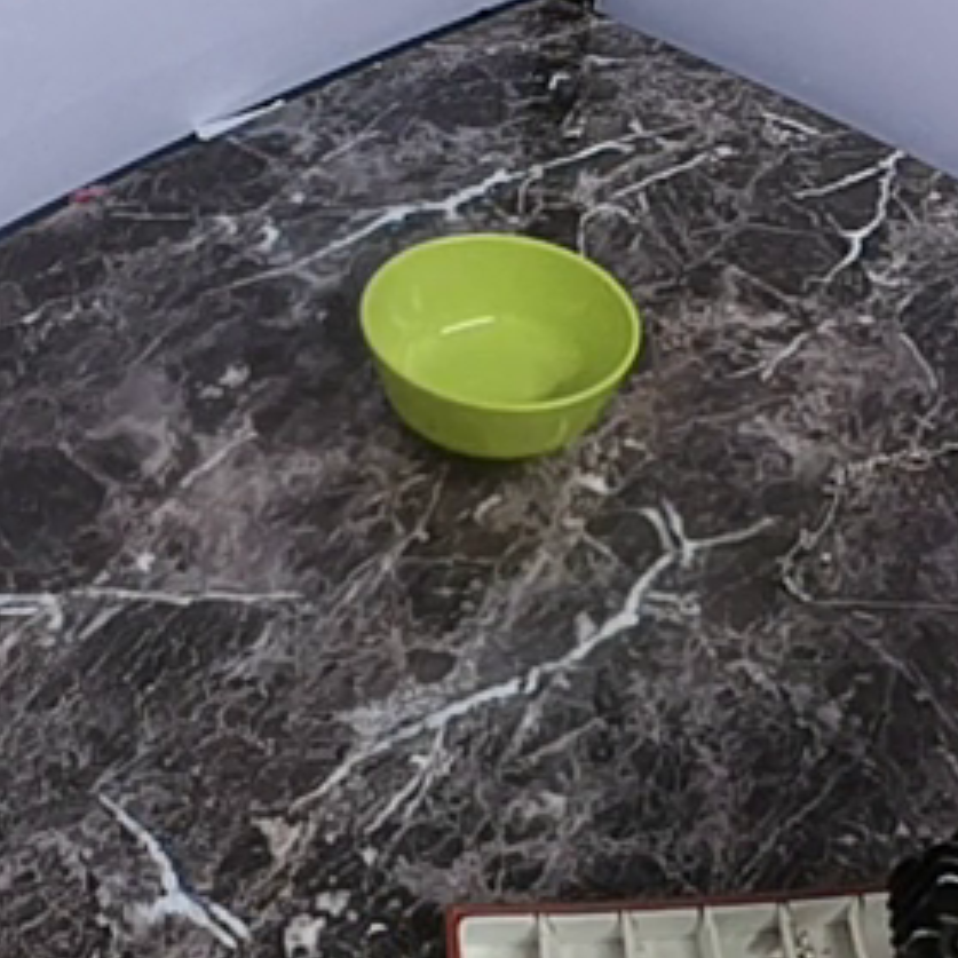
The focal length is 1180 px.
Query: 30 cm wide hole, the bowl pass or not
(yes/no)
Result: yes
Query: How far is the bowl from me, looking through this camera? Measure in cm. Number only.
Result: 52.0
